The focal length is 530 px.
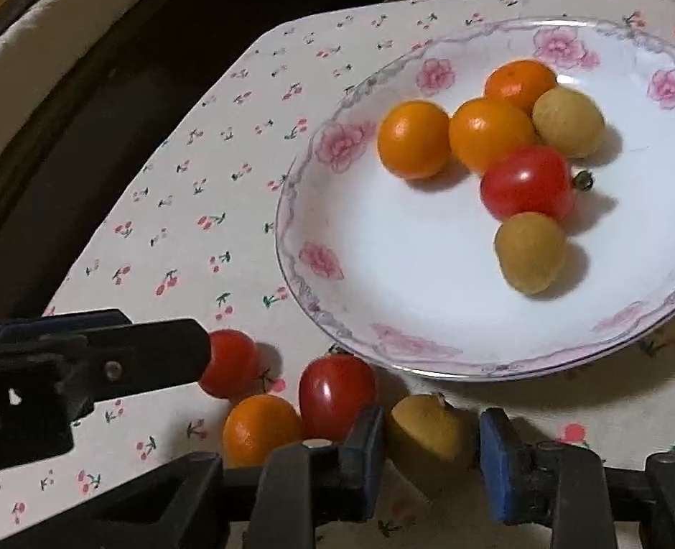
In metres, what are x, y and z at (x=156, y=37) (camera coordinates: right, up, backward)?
(-0.175, 0.218, -0.445)

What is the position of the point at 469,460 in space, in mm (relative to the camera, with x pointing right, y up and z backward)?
(35, -50, -135)

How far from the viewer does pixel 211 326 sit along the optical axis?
10.04 inches

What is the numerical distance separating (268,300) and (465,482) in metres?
0.125

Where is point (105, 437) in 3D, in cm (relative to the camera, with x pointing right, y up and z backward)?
(-12.2, -8.1, -25.0)

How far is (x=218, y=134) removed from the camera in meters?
0.362

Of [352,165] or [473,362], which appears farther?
[352,165]

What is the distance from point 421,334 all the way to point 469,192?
7.2 centimetres

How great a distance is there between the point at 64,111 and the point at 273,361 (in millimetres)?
306

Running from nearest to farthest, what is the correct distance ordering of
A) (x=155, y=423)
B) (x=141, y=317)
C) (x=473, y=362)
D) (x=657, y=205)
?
(x=473, y=362) → (x=657, y=205) → (x=155, y=423) → (x=141, y=317)

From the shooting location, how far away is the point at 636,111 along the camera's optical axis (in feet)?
0.649

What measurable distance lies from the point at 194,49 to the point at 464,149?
1.248 feet

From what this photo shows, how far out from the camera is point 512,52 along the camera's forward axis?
0.240 m

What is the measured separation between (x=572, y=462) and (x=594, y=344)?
5.8 cm

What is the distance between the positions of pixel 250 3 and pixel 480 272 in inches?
19.08

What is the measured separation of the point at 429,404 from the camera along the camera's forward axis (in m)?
0.140

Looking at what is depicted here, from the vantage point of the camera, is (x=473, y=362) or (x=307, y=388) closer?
(x=473, y=362)

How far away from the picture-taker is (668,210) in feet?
0.549

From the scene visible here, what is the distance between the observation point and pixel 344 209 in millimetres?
238

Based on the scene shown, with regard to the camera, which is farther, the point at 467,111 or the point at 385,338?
the point at 467,111

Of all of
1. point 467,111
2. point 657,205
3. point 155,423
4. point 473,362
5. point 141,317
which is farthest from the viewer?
point 141,317

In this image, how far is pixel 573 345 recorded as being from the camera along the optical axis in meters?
0.140

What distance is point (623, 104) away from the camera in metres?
0.204
